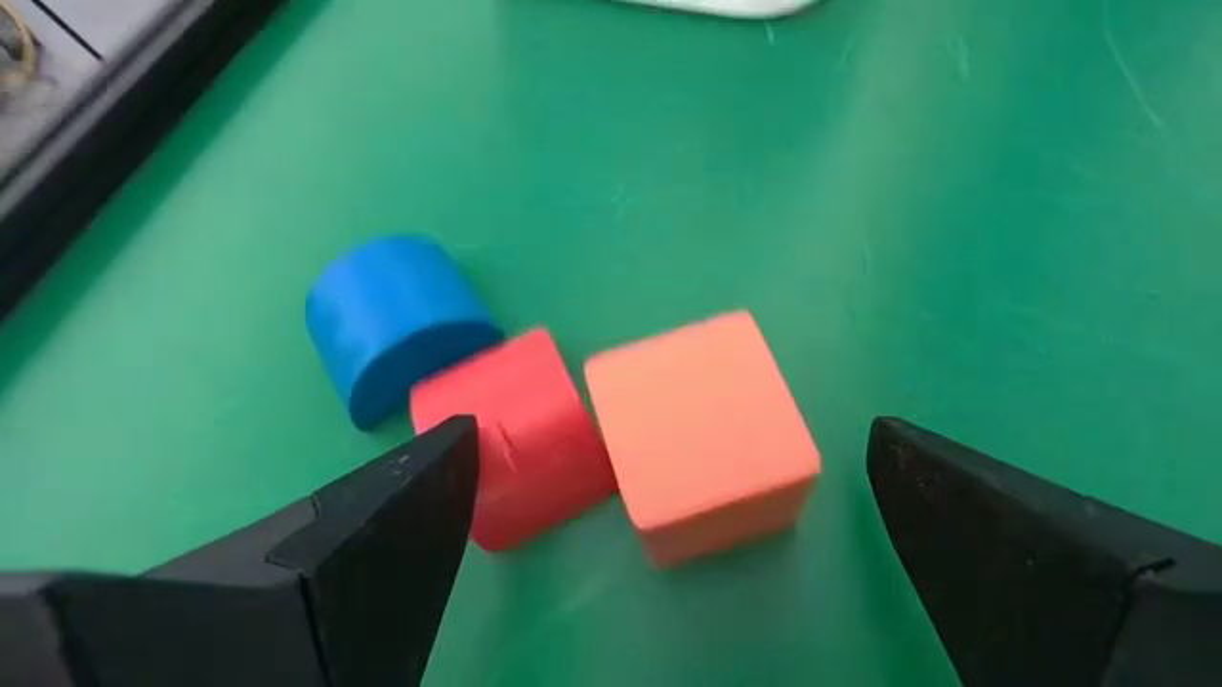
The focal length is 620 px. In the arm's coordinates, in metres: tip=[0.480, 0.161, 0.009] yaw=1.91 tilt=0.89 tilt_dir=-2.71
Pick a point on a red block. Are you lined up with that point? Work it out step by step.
Red block: pixel (508, 437)
Going straight down, the gripper lands at: (673, 457)
Gap right in the picture ≈ -0.027 m
Gap up in the picture ≈ 0.001 m
Picture right, in the arm's axes = (cos(yaw), sin(yaw)) = (cos(1.91), sin(1.91)) = (-0.333, 0.943)
Picture up, in the arm's axes = (-sin(yaw), cos(yaw)) = (-0.943, -0.333)
Move = gap right · picture right + gap up · picture up = -0.027 · (-0.333, 0.943) + 0.001 · (-0.943, -0.333) = (0.008, -0.026) m
Goal = tip + move = (0.480, 0.161) + (0.008, -0.026) = (0.488, 0.135) m
Distance to move = √(0.008² + (-0.026)²) = 0.027 m
Lined up (within 0.02 m)? 0.027 ≥ 0.02, so no
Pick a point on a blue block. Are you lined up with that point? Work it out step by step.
Blue block: pixel (392, 327)
Going straight down, the gripper lands at: (673, 457)
Gap right in the picture ≈ -0.053 m
Gap up in the picture ≈ 0.025 m
Picture right, in the arm's axes = (cos(yaw), sin(yaw)) = (cos(1.91), sin(1.91)) = (-0.333, 0.943)
Picture up, in the arm's axes = (-sin(yaw), cos(yaw)) = (-0.943, -0.333)
Move = gap right · picture right + gap up · picture up = -0.053 · (-0.333, 0.943) + 0.025 · (-0.943, -0.333) = (-0.006, -0.058) m
Goal = tip + move = (0.480, 0.161) + (-0.006, -0.058) = (0.474, 0.103) m
Distance to move = √((-0.006)² + (-0.058)²) = 0.058 m
Lined up (within 0.02 m)? 0.058 ≥ 0.02, so no
